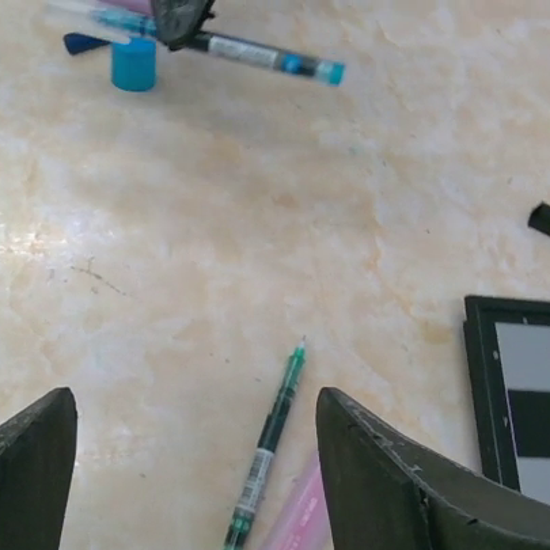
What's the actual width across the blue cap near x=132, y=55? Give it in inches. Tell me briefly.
1.0 in
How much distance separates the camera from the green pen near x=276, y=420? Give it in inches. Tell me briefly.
It's about 11.4 in away.
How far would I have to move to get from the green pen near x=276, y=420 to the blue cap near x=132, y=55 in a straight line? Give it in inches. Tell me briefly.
Around 8.6 in.
